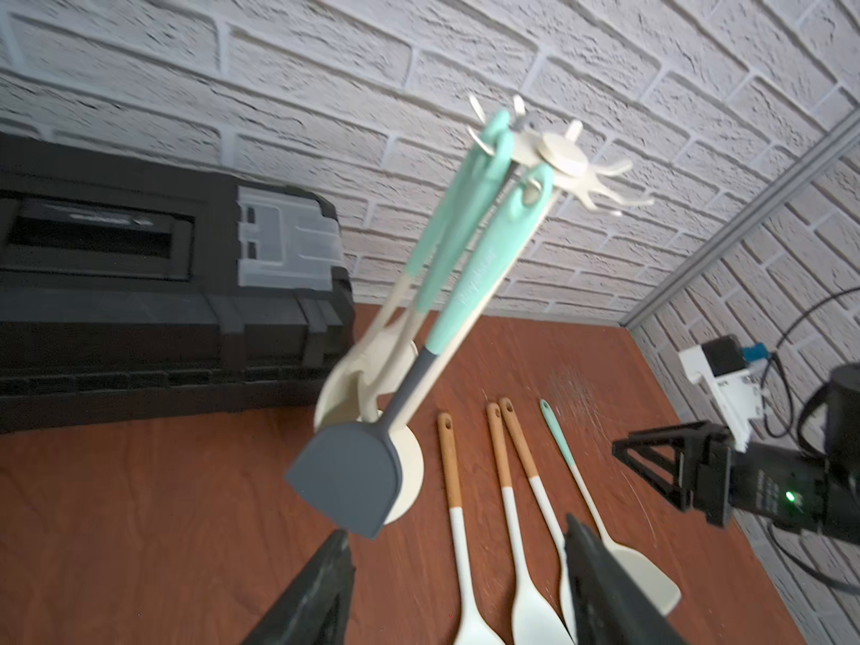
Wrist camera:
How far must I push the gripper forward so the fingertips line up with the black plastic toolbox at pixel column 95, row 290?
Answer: 7.6 inches
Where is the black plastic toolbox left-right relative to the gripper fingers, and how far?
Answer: left by 10.8 inches
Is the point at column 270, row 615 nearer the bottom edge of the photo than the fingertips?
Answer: yes
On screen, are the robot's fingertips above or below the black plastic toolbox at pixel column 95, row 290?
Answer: below
